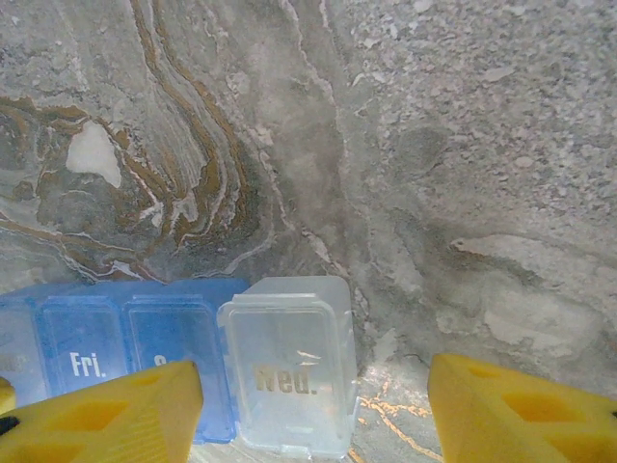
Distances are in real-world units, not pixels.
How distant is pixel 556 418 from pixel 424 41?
82mm

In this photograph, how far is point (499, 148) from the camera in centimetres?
8.6

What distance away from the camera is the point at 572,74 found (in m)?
0.080

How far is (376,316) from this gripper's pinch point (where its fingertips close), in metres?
0.023

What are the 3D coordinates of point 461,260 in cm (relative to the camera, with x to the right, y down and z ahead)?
(3.7, 0.7, 9.3)

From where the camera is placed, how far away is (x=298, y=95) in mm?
96

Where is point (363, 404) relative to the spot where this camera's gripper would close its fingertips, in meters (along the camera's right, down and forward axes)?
(0.014, 0.014, 0.014)

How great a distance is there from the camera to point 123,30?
0.106 meters

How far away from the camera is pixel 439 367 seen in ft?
0.283

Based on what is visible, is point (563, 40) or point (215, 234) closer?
point (563, 40)

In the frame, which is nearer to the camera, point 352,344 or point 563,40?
point 563,40

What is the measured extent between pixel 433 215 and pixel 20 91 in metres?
0.133

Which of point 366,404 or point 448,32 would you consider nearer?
point 448,32

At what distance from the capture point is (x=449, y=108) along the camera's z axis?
0.286 ft

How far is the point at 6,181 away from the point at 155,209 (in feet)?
0.200

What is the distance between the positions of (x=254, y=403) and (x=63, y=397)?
0.131ft

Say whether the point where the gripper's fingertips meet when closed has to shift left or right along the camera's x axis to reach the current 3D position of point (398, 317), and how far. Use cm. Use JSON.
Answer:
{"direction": "right", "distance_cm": 2.2}

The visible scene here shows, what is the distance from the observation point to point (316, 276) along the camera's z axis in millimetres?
104

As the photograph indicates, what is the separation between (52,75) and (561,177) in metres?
0.145

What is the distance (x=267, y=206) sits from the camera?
4.11 inches

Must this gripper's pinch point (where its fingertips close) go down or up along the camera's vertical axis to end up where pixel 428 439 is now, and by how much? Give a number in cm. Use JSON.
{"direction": "down", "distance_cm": 2.2}

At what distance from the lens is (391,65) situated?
0.089 metres

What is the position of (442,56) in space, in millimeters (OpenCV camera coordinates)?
(30, -40, 86)

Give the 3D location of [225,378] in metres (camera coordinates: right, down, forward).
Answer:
(-0.021, 0.036, 0.093)

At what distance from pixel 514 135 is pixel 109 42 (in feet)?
0.369
